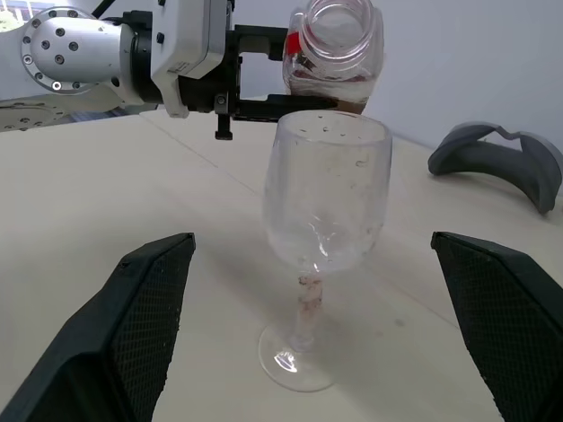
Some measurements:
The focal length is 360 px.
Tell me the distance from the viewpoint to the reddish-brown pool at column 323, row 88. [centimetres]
Looks like 21.3 centimetres.
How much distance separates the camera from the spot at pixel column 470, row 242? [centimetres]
About 8.7 centimetres.
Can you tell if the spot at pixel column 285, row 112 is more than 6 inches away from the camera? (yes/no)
yes
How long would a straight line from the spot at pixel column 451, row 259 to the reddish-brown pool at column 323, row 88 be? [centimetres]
Just about 14.8 centimetres.
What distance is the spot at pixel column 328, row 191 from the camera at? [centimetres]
Close to 18.3 centimetres.
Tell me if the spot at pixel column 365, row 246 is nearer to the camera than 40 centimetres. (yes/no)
yes
